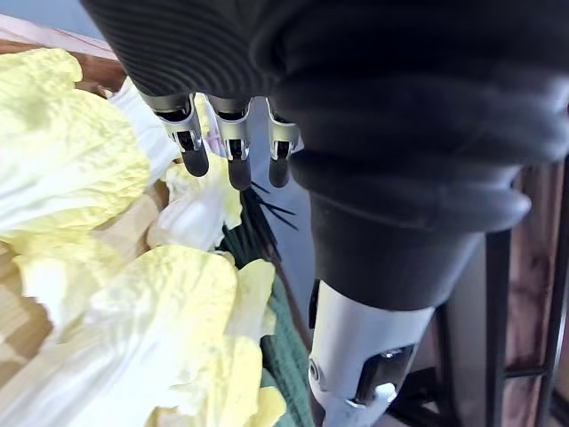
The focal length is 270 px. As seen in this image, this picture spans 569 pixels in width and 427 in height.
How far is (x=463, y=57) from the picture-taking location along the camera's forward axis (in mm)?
40

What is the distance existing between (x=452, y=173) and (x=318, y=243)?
0.107 feet

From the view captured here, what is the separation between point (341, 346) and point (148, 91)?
10.4 centimetres

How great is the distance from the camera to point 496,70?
0.041 m

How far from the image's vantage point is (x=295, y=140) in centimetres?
15.6

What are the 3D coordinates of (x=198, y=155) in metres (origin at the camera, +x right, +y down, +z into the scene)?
(-0.063, -0.046, 0.183)

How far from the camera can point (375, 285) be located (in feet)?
0.199

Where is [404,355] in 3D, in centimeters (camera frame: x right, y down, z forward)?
(3.0, 3.5, 7.1)

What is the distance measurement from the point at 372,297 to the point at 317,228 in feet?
0.067

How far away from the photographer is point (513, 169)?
49 mm

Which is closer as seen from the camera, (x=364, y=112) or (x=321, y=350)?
(x=364, y=112)

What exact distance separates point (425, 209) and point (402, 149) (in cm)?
1.2

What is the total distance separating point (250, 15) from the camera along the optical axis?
5.2 cm

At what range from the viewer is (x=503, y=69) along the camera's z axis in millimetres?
41

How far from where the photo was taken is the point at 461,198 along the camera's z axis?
5.0cm

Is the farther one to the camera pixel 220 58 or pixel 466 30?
pixel 220 58

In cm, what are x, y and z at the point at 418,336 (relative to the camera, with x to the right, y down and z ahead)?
(3.3, 3.0, 7.0)

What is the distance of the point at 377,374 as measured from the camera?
0.236ft

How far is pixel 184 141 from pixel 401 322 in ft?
0.508

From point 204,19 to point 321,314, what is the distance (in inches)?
2.99

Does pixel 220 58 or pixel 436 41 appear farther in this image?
pixel 220 58
